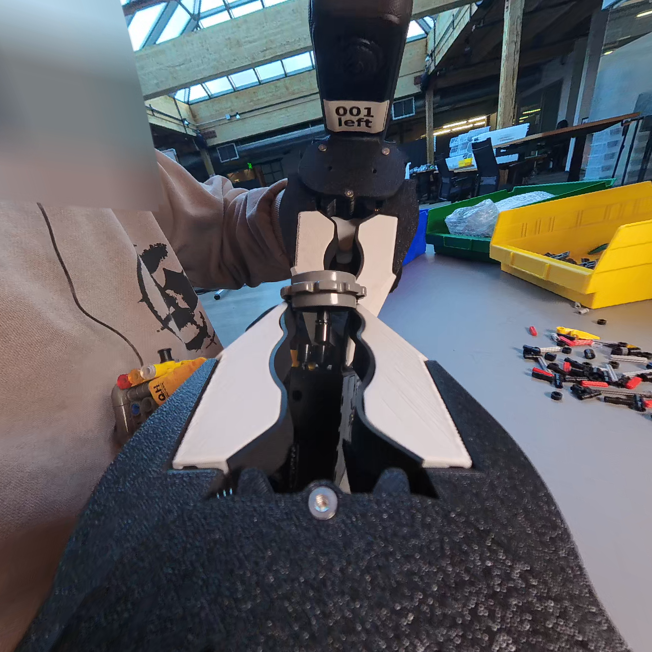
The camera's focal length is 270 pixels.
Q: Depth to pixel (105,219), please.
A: roughly 9.3 inches
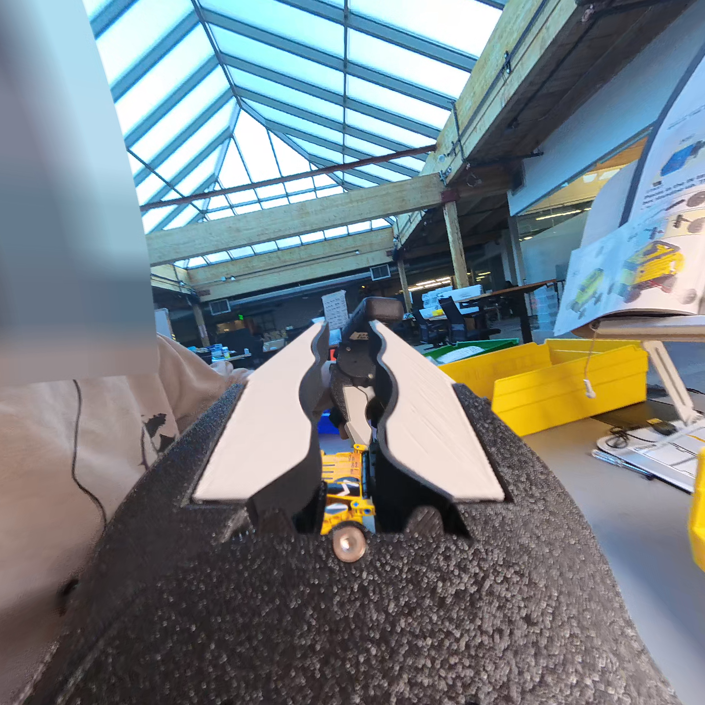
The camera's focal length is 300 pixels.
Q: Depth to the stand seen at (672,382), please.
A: roughly 14.0 inches
